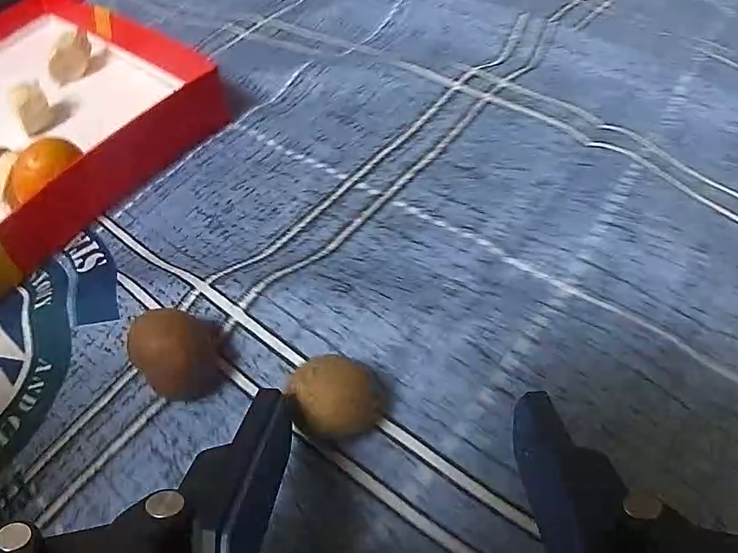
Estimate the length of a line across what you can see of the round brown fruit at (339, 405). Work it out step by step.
Real size ≈ 2.1 cm
Endpoints: (318, 355), (352, 436)
Size in pixels = √((352 - 318)² + (436 - 355)²) = 88 px
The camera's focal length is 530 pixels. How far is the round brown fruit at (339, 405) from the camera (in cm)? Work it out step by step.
Depth = focal length × real size / size in pixels = 530 × 2.1 / 88 = 12.6 cm
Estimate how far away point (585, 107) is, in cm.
21.4
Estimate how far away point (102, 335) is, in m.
0.15
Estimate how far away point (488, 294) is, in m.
0.16
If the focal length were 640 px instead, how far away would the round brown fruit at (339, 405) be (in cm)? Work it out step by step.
Depth = focal length × real size / size in pixels = 640 × 2.1 / 88 = 15.3 cm
